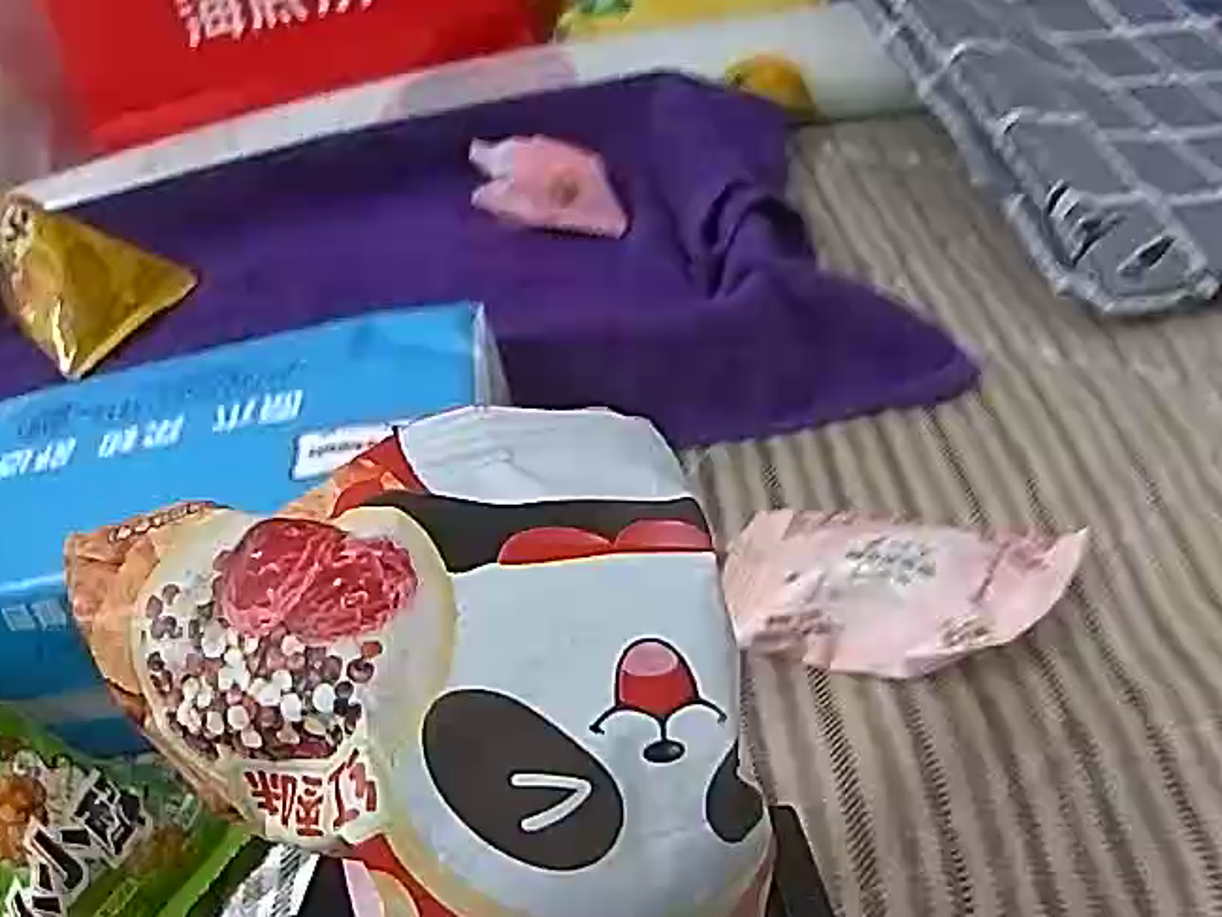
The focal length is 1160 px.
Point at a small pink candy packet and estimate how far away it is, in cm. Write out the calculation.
Pixel: (884, 597)
Endpoints: (894, 679), (906, 525)
Apparent size = sqrt((906 - 894)**2 + (679 - 525)**2) = 154 px
Real size ~ 3.2 cm
Depth = focal length * real size / apparent size = 1160 * 3.2 / 154 = 24.1 cm
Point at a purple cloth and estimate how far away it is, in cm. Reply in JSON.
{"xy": [707, 317], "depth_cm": 29.1}
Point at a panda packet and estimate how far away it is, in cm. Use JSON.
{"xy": [466, 667], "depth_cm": 8.8}
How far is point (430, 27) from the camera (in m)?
0.488
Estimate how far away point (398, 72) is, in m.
0.503
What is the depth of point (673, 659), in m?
0.090
